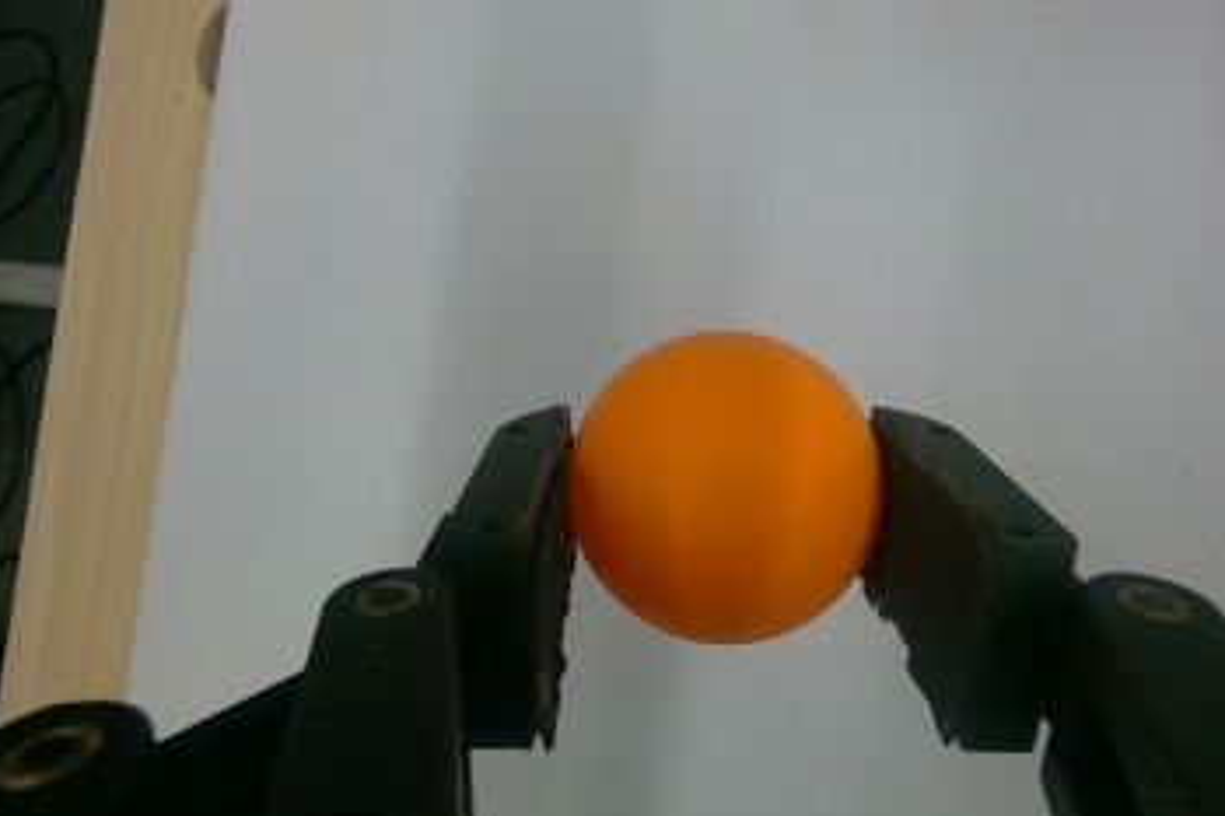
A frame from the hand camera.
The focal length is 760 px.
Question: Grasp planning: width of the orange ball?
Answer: about 35mm

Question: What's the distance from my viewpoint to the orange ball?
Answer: about 78mm

